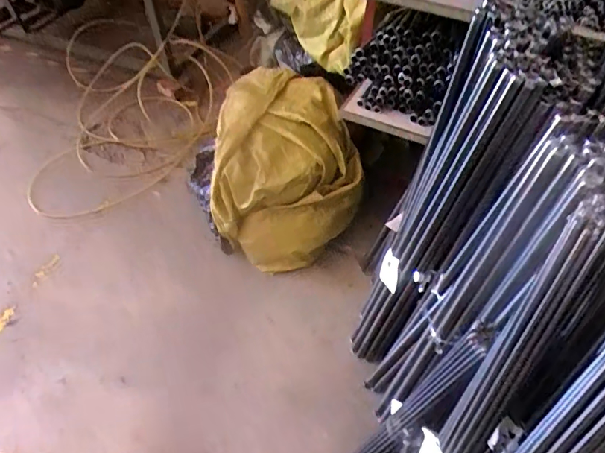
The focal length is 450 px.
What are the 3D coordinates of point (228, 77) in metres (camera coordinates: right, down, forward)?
(-0.359, -0.720, 2.203)

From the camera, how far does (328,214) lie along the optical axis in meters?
1.400

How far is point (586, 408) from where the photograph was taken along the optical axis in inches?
23.84

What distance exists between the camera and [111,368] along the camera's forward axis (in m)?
1.311

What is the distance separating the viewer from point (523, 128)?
786mm

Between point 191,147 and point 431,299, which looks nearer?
point 431,299

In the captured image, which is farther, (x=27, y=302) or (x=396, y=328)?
(x=27, y=302)

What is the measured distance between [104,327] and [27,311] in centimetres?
25.3

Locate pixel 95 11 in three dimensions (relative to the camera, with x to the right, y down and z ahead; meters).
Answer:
(-0.805, -0.837, 1.770)

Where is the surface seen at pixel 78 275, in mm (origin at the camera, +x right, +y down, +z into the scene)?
(-723, 158, 1469)

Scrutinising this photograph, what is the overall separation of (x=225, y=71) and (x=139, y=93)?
0.443 metres

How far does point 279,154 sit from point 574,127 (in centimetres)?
75.1

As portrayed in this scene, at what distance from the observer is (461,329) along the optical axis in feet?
3.099

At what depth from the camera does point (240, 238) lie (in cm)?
139.9

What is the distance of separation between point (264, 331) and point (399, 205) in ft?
1.855

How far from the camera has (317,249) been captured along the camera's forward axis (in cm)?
144.0

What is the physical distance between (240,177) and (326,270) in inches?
15.93

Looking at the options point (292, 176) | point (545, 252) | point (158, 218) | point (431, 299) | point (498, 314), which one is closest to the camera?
point (545, 252)

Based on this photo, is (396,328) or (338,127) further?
(338,127)

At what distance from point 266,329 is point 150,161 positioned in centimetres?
79.5

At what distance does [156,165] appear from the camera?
172.1cm

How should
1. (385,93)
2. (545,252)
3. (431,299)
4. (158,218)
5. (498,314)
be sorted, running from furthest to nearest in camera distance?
(158,218) → (385,93) → (431,299) → (498,314) → (545,252)

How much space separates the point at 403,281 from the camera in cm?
108.1
